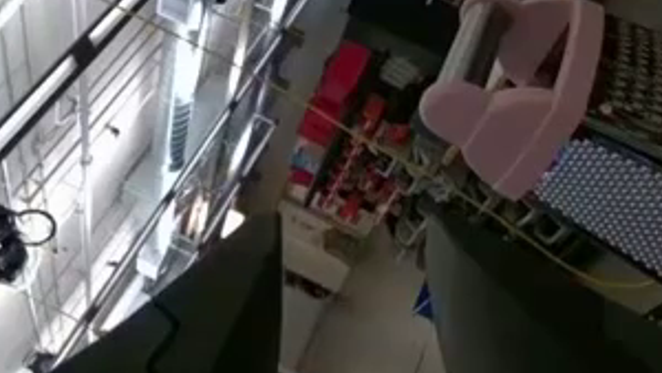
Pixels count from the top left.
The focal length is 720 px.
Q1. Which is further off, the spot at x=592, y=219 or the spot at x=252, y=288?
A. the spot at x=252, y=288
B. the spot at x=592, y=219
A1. B

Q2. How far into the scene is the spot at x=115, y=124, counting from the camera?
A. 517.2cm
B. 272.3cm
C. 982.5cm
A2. A

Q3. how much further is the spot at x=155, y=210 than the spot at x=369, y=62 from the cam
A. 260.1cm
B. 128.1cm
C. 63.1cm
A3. A

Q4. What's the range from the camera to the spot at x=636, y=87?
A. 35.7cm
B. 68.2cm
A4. A

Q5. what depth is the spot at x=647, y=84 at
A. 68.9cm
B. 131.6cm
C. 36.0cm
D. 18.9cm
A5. C

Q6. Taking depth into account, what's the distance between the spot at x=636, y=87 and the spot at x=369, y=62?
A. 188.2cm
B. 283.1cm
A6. B

